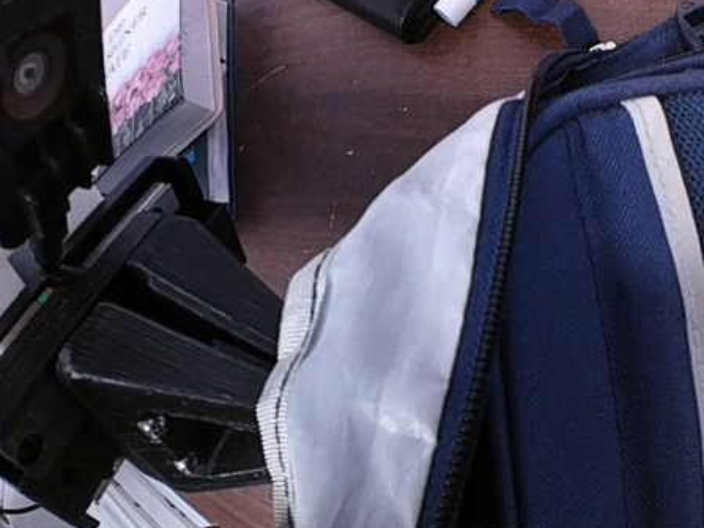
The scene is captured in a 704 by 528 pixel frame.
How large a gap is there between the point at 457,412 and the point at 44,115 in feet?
0.27

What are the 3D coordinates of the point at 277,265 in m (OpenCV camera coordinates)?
(-0.052, 0.001, 0.374)

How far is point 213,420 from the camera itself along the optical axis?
0.10 m

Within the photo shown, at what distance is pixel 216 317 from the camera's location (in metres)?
0.11

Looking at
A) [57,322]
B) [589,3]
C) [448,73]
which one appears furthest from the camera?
[448,73]

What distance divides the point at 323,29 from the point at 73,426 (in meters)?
0.37

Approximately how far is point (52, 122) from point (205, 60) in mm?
365

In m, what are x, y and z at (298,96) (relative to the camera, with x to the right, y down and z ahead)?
(-0.041, -0.130, 0.402)

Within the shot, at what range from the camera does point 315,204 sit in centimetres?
36.5

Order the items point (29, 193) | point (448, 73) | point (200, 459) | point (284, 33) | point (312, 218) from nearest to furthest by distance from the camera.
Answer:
1. point (29, 193)
2. point (200, 459)
3. point (448, 73)
4. point (312, 218)
5. point (284, 33)

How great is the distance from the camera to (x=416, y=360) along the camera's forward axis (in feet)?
0.29

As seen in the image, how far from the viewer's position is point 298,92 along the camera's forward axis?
403 millimetres

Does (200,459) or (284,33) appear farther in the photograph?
(284,33)

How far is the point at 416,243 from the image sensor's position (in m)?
0.10

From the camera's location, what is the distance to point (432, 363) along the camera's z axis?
86 millimetres

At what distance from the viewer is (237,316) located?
0.11m

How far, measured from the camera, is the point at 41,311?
105 mm

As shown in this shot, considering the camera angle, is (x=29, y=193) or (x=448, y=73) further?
(x=448, y=73)

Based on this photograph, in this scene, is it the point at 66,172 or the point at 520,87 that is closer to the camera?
the point at 66,172

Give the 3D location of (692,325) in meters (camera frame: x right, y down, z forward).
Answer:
(0.070, 0.013, 0.095)

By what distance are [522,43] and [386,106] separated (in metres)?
0.10

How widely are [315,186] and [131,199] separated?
0.24m

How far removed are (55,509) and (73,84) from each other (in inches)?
3.94
